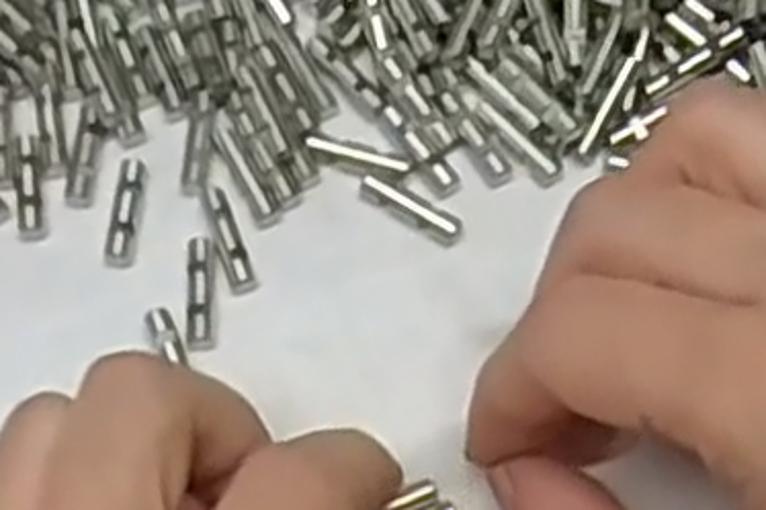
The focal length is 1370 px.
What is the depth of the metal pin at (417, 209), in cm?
25.0
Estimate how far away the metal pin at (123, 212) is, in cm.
25.1
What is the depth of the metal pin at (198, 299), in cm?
24.6
